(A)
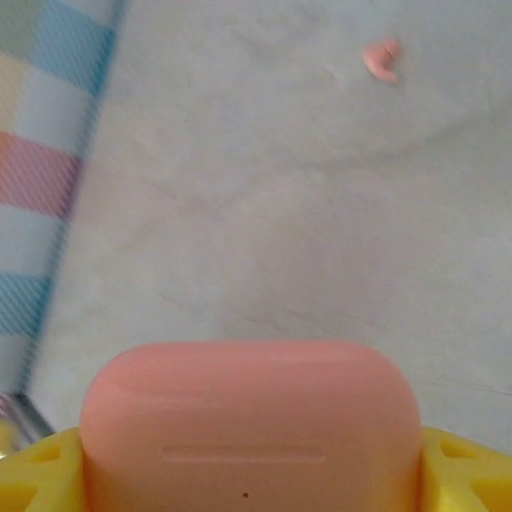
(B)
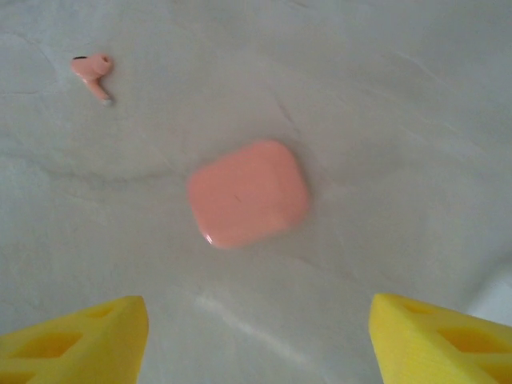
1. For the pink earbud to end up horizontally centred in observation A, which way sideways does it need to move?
left
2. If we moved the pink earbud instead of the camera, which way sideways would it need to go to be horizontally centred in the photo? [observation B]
right
